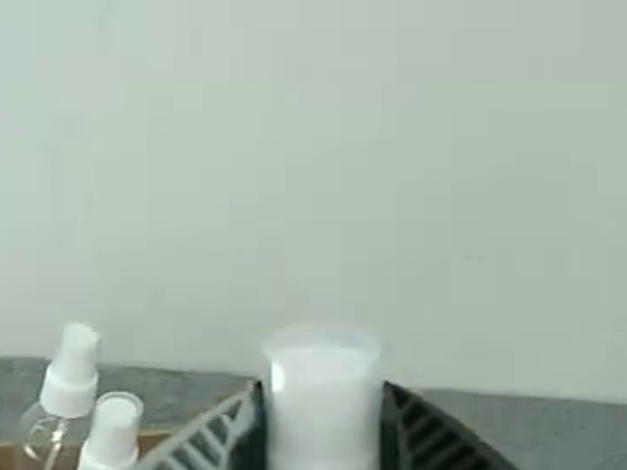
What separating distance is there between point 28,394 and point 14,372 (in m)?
0.024

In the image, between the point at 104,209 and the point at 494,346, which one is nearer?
the point at 104,209

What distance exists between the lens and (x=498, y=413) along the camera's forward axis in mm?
634

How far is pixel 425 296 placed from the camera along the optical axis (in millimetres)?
604

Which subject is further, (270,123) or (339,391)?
(270,123)

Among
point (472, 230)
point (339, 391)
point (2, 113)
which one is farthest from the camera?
point (472, 230)

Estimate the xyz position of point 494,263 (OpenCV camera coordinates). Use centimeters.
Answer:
(14.2, 2.2, 60.0)

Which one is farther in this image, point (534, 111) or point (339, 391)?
point (534, 111)

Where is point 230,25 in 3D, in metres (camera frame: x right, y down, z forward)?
(-0.048, -0.123, 0.471)

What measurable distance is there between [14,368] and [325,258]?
0.732 feet

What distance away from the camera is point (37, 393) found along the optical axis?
0.519 m

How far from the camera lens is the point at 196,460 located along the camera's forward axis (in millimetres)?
106

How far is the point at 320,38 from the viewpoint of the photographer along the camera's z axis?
0.485m

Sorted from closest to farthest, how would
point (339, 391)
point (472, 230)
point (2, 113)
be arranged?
point (339, 391)
point (2, 113)
point (472, 230)

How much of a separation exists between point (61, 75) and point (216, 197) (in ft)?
0.394

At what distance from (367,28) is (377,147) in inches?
3.19

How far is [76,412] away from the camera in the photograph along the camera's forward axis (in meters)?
0.362

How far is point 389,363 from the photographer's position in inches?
24.82

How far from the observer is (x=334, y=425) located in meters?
0.124

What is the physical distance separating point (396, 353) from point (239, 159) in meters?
0.216

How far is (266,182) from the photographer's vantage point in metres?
0.529

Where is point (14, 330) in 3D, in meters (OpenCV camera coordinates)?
(-0.204, 0.066, 0.548)

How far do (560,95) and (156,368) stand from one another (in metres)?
0.346
